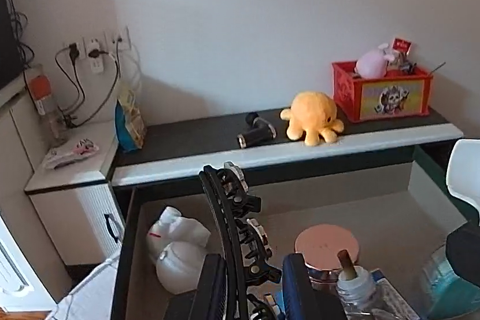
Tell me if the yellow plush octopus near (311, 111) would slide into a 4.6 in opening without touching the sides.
no
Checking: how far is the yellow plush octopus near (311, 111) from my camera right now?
41.2 in, roughly.
